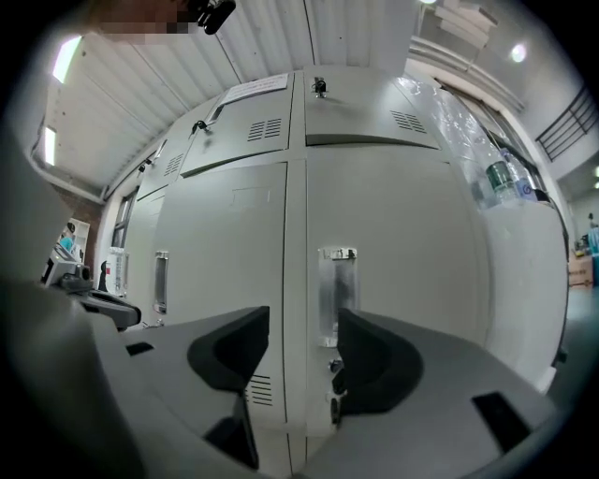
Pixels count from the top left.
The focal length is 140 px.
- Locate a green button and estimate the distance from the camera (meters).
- I can't tell, because I don't see any green button.
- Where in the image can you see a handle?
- (337, 296)
